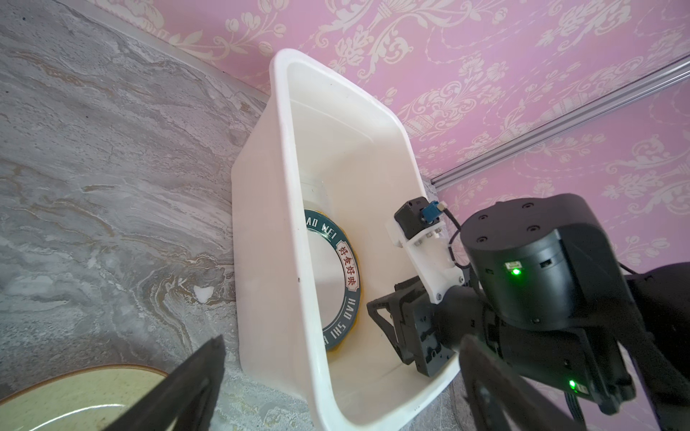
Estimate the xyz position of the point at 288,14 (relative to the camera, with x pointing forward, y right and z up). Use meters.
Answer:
(0.361, -0.080, 0.275)

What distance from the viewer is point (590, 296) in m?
0.138

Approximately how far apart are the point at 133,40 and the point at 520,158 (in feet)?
3.053

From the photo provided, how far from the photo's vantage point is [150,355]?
233mm

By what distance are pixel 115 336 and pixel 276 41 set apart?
1.364ft

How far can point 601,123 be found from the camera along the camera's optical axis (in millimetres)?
627

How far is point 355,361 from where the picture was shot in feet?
0.996

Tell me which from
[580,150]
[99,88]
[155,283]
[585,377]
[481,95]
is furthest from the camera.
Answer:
[580,150]

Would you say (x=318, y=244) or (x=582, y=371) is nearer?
(x=582, y=371)

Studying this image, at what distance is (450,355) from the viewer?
23.7 centimetres

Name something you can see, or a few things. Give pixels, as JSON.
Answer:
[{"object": "white plastic bin", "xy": [261, 223]}]

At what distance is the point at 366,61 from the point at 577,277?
0.434 meters

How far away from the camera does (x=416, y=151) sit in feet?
2.399

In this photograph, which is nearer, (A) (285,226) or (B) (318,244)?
(A) (285,226)

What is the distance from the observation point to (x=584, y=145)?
644 mm

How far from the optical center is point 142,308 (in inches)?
9.46

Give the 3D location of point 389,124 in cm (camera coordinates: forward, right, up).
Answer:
(37.0, 7.1, 12.4)

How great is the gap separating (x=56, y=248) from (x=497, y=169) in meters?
0.963
